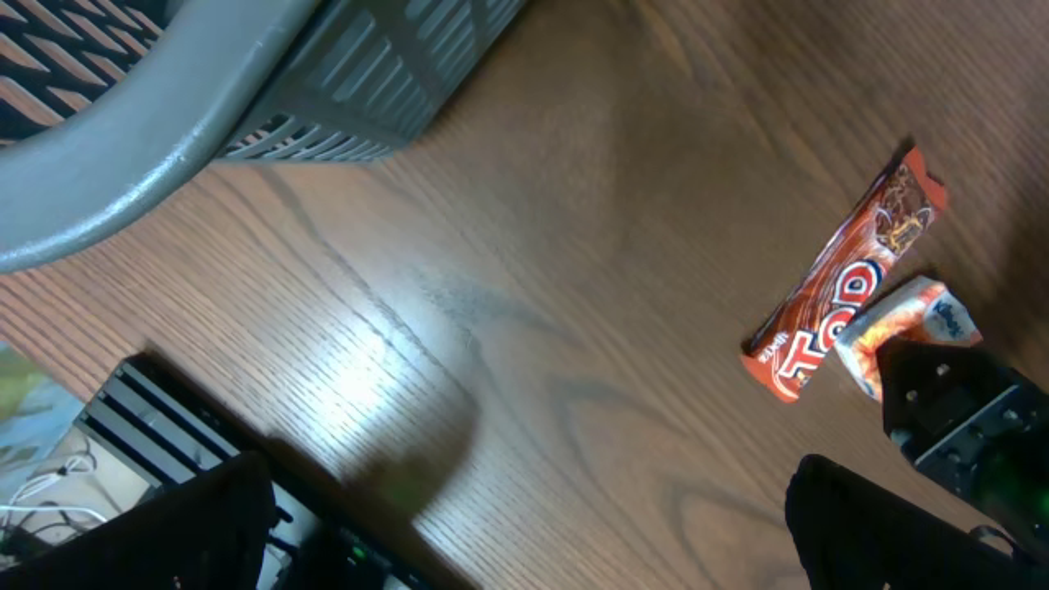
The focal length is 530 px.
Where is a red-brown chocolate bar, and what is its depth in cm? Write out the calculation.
Pixel: (902, 205)
Opposite edges: (762, 382), (927, 176)
Size in the image = sqrt((927 - 762)**2 + (382 - 176)**2) = 264 px
True size ~ 17.0 cm
Distance = focal length * true size / size in the image = 530 * 17.0 / 264 = 34.1 cm
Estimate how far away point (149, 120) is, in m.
0.113
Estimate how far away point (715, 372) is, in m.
0.371
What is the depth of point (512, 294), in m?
0.365
